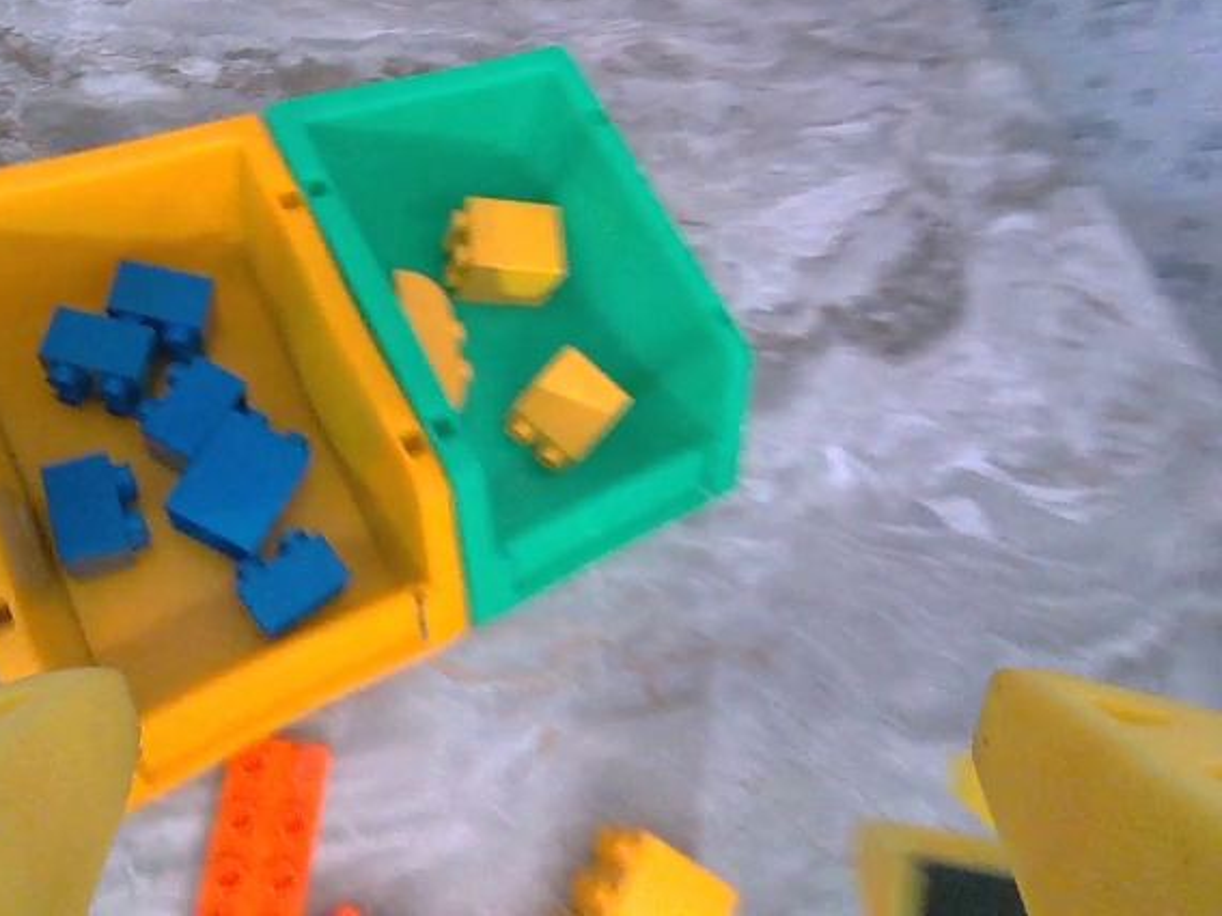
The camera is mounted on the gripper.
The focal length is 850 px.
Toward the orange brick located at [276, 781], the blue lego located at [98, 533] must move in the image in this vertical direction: down.
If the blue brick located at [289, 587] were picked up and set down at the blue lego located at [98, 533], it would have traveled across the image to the left.
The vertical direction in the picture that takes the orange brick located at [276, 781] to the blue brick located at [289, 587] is up.
